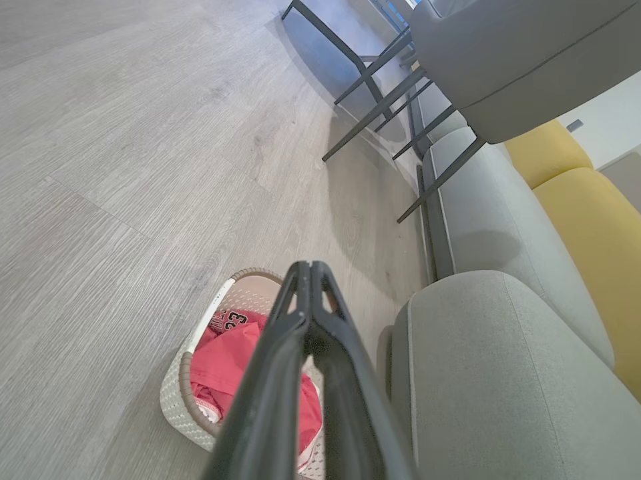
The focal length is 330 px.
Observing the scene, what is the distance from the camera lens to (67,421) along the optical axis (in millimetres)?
374

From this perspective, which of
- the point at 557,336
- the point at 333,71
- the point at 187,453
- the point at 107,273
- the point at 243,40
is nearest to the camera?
the point at 187,453

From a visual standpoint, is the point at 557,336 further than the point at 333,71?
No

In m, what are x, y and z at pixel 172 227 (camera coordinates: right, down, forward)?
(-0.276, -0.024, 0.602)

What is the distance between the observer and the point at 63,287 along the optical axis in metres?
0.439

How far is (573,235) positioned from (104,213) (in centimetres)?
191.5

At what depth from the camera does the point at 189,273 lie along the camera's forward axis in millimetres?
578

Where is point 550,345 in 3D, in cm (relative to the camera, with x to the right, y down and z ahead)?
(40.8, 18.8, 57.6)

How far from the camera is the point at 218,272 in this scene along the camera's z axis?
2.030ft

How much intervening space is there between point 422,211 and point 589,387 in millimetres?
990

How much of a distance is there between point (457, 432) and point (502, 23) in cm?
89.7

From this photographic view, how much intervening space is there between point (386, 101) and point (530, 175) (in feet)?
4.538

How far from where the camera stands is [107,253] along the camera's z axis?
0.502 metres

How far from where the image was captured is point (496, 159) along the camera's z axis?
1.388m

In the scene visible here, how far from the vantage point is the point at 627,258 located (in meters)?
1.370

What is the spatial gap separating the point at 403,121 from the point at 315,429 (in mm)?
1868

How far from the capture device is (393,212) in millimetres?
1259

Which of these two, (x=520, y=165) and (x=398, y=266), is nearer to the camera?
(x=398, y=266)

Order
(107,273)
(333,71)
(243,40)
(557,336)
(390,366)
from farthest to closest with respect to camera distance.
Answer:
1. (333,71)
2. (243,40)
3. (390,366)
4. (557,336)
5. (107,273)

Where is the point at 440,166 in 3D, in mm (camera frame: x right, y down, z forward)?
(573, -357, 1547)

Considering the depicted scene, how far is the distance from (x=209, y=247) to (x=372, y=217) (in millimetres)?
645

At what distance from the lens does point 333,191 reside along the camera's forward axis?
3.431ft
